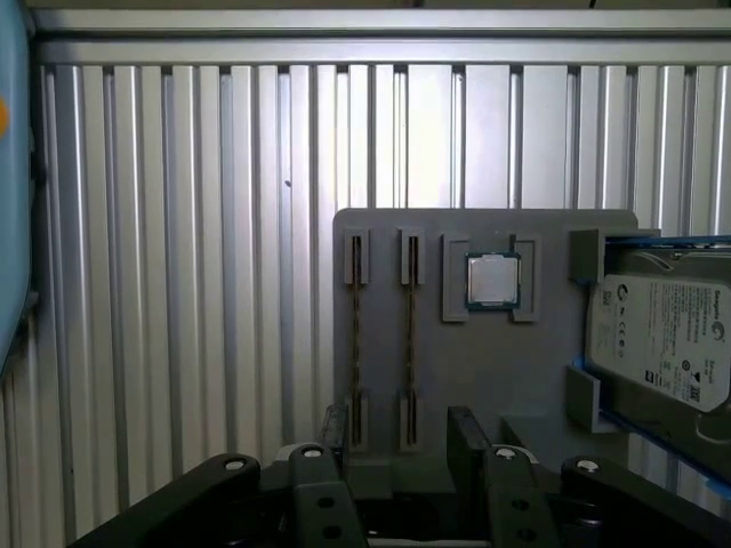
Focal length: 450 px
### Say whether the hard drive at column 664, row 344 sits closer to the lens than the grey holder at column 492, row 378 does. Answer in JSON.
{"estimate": true}

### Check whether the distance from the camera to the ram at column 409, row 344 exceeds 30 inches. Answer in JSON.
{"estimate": false}

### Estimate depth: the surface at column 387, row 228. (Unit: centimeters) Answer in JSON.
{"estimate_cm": 30.2}

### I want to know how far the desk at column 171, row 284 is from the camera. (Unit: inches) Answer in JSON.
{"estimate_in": 12.3}

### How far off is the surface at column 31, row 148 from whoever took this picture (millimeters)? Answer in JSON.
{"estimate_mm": 287}

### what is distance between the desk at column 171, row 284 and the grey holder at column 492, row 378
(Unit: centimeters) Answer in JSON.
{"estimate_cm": 23.1}

